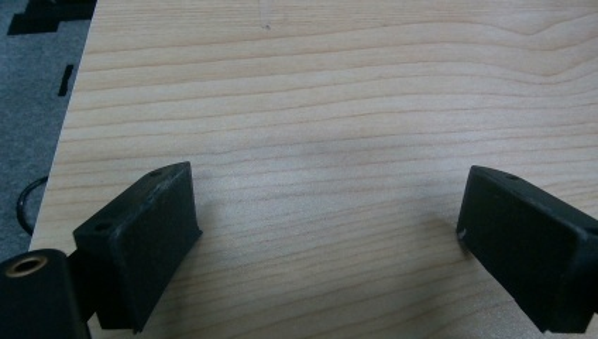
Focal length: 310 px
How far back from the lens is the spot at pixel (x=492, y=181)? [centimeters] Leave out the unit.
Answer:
7.7
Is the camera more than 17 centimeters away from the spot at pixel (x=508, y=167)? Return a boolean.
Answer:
false
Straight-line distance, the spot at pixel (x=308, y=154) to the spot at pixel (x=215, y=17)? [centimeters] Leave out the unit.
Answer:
8.5
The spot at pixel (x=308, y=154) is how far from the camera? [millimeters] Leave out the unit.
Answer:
115
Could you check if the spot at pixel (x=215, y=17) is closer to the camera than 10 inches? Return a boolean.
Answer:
true
